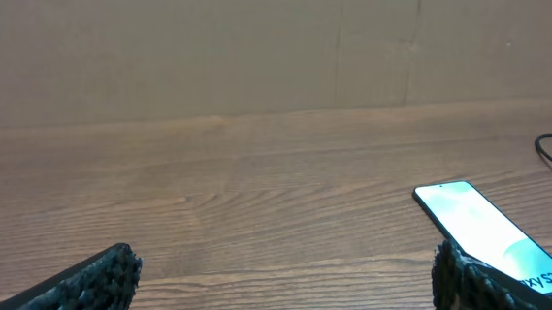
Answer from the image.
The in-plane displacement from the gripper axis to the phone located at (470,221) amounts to 19.3 cm to the right and 14.3 cm down.
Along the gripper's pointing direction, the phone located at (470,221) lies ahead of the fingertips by 19.6 cm.
